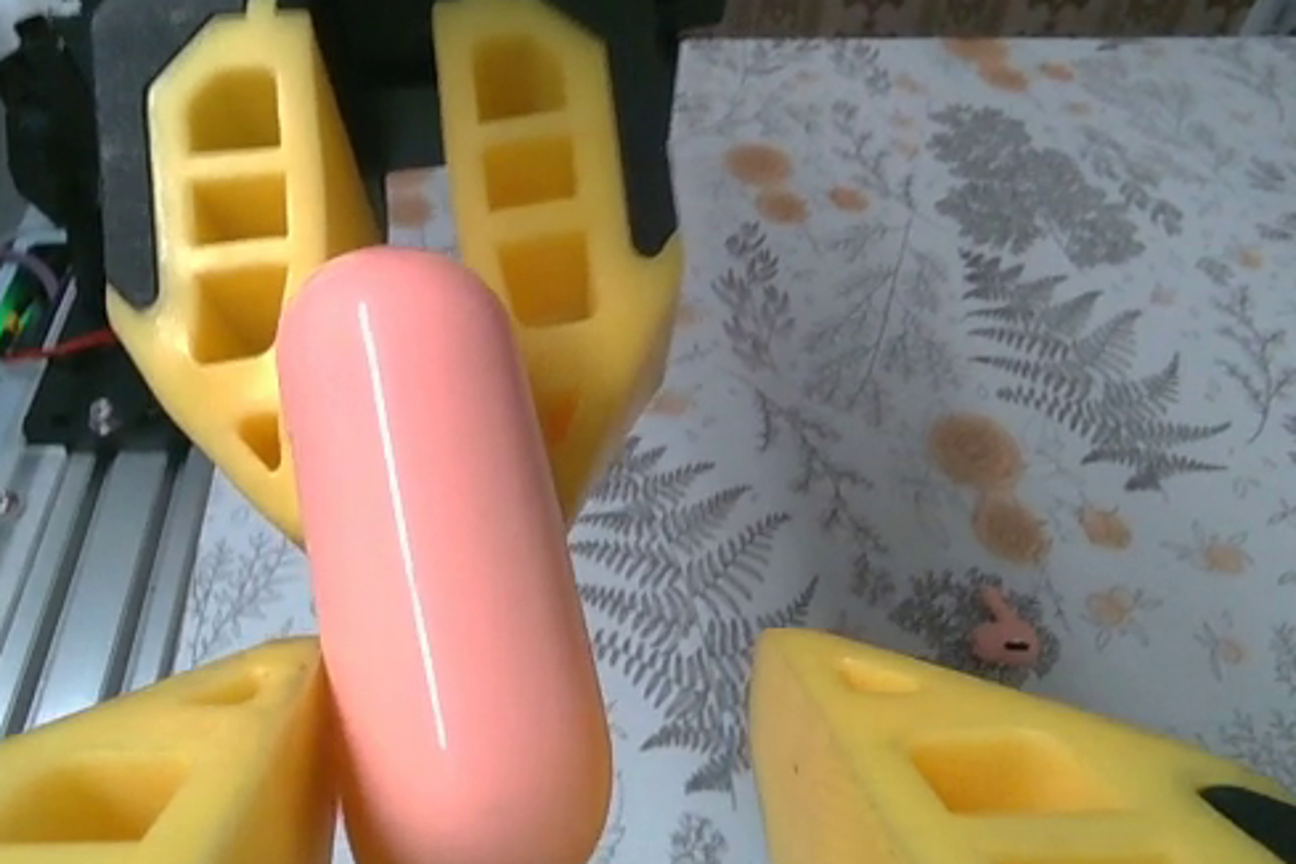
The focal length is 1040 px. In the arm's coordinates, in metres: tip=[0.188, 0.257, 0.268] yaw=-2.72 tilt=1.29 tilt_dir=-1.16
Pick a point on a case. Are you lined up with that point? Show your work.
Case: at (438, 581)
Going straight down, the gripper lands at: (553, 682)
Error right in the image ≈ -0.010 m
Error up in the image ≈ -0.001 m
Image right, in the arm's axes = (cos(yaw), sin(yaw)) = (cos(-2.72), sin(-2.72)) = (-0.912, -0.409)
Image up, in the arm's axes = (-sin(yaw), cos(yaw)) = (0.409, -0.912)
Move = error right × image right + error up × image up = -0.010 × (-0.912, -0.409) + (-0.001) × (0.409, -0.912) = (0.009, 0.005) m
Target = tip + move = (0.188, 0.257) + (0.009, 0.005) = (0.197, 0.262) m
Length of the move = √(0.009² + 0.005²) = 0.010 m
Lined up (within 0.02 m)? 0.010 < 0.02, so yes
